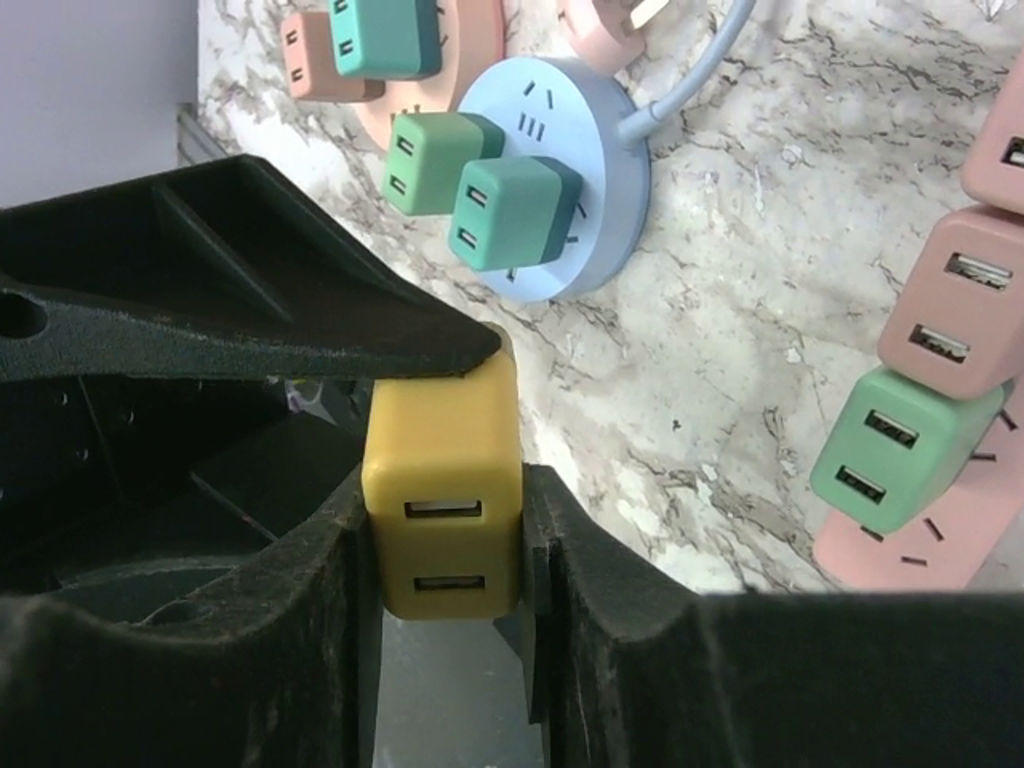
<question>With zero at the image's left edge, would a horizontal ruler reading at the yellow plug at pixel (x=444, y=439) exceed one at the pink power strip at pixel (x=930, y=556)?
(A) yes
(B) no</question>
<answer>(B)</answer>
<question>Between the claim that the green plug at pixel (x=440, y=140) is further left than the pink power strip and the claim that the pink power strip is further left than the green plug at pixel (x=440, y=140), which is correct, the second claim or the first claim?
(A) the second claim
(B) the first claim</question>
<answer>(B)</answer>
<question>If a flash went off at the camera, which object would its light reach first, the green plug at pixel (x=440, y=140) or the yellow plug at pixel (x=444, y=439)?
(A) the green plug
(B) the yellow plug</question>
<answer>(B)</answer>
